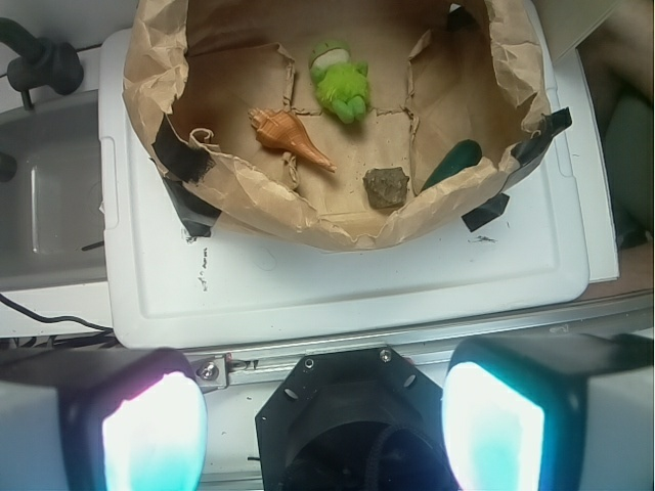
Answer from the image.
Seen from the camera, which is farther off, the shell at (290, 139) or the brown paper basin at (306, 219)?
the shell
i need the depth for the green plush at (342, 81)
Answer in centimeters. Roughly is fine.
26 cm
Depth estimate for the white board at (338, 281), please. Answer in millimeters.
285 mm
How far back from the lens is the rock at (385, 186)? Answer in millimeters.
273 mm
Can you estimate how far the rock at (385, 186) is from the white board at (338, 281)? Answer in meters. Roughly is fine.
0.09 m
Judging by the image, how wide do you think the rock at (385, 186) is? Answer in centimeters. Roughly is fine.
3 cm
